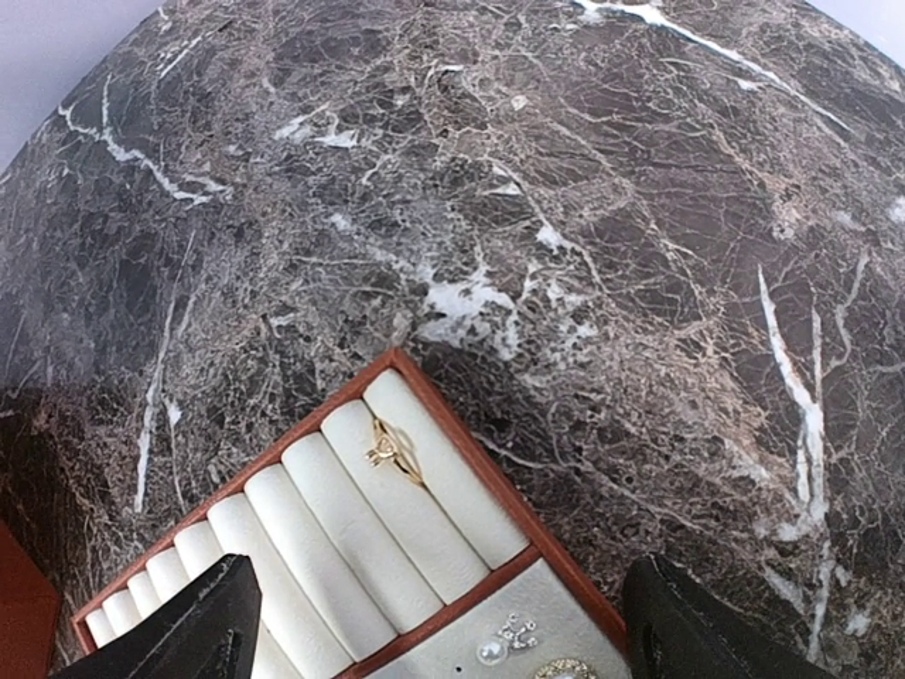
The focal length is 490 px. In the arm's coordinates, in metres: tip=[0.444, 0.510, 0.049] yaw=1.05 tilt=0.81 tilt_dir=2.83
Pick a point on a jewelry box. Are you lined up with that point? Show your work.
Jewelry box: at (403, 562)
Where the gripper would land if it went straight down: (449, 580)
Gap right in the picture: about -0.011 m
Gap up in the picture: about 0.004 m
Picture right, in the arm's axes = (cos(yaw), sin(yaw)) = (cos(1.05), sin(1.05)) = (0.498, 0.867)
Picture up, in the arm's axes = (-sin(yaw), cos(yaw)) = (-0.867, 0.498)
Move = gap right * picture right + gap up * picture up = -0.011 * (0.498, 0.867) + 0.004 * (-0.867, 0.498) = (-0.009, -0.008) m
Target = tip + move = (0.444, 0.510) + (-0.009, -0.008) = (0.435, 0.502) m
Length of the move = sqrt((-0.009)^2 + (-0.008)^2) = 0.012 m
Lined up (within 0.02 m)? 0.012 < 0.02, so yes
